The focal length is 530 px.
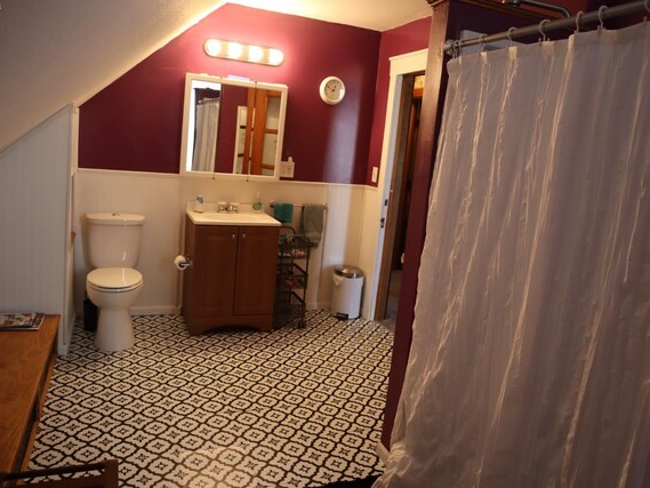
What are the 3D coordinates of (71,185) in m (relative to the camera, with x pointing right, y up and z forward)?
(-1.49, 0.34, 3.13)

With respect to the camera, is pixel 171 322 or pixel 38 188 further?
pixel 171 322

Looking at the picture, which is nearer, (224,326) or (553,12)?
(553,12)

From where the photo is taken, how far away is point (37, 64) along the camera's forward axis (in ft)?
4.50

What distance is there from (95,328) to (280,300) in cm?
137

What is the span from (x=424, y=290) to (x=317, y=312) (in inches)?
101

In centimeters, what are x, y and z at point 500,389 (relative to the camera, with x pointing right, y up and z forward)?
(54, -44, 162)

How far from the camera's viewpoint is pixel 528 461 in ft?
4.99

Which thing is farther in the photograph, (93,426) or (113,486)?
(93,426)

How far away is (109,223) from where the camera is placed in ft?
11.9

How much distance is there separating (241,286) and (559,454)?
8.79ft

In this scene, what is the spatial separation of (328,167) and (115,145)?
1.64 metres

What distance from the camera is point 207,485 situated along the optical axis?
7.17ft

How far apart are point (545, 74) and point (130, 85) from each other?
3.00 m

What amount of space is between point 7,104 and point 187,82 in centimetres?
231

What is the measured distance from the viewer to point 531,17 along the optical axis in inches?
86.5

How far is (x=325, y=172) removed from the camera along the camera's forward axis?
4406mm

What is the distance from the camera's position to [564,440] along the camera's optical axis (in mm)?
1434

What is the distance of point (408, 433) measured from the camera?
2068 mm

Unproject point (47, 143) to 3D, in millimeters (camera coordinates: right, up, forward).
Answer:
(-1551, 562, 2968)

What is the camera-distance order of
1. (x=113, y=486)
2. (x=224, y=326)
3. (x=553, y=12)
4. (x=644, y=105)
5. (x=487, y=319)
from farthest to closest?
(x=224, y=326) → (x=553, y=12) → (x=487, y=319) → (x=113, y=486) → (x=644, y=105)

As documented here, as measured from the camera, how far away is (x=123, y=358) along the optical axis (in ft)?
10.9

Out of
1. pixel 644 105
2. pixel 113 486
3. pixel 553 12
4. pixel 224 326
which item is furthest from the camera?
pixel 224 326
